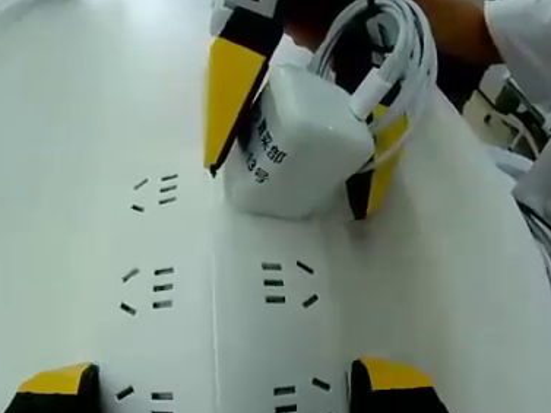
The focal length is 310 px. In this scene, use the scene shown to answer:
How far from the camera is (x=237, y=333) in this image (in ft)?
0.31

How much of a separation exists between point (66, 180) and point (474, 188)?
11.61 inches

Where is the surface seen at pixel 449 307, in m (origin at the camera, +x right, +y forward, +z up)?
(0.101, 0.149, -0.054)

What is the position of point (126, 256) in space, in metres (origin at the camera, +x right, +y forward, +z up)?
(-0.057, 0.108, -0.019)

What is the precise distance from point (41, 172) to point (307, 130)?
0.18 meters

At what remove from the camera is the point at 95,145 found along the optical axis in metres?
0.18

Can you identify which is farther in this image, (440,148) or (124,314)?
(440,148)

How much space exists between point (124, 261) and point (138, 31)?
1.065 feet

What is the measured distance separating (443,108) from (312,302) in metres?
0.27

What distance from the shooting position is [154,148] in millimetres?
187

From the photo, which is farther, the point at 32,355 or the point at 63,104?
the point at 63,104

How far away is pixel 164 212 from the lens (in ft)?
0.39

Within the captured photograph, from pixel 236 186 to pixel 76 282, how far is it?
3.76 inches

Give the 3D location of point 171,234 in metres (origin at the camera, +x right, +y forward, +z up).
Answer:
(-0.039, 0.113, -0.011)

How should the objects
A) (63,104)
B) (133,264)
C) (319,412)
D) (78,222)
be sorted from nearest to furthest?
(319,412) → (133,264) → (78,222) → (63,104)

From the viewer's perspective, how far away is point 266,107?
0.338 ft

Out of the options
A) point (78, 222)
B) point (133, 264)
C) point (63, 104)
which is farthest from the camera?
point (63, 104)

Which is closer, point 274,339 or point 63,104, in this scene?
point 274,339

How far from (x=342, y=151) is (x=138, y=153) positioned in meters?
0.14

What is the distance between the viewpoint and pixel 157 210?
0.392ft

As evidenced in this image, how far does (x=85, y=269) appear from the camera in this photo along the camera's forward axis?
0.434ft

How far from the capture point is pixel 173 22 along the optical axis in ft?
1.06

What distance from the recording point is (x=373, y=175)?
128mm
